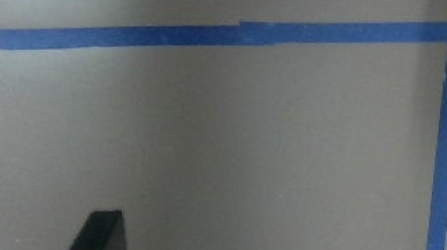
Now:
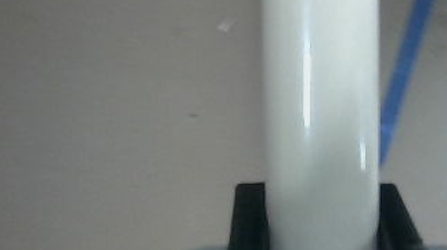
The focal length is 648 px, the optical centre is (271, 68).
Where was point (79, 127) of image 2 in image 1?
out of view
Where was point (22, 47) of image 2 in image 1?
out of view
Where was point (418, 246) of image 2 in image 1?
on the gripper
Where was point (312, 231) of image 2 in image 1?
out of view
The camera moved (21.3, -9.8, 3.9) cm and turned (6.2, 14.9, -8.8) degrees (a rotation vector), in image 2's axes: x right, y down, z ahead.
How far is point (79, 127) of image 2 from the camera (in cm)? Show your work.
In image 1: out of view, so can't triangulate
Depth ≈ 27.6 cm
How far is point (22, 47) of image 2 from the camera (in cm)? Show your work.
In image 1: out of view, so can't triangulate
Depth ≈ 26.2 cm
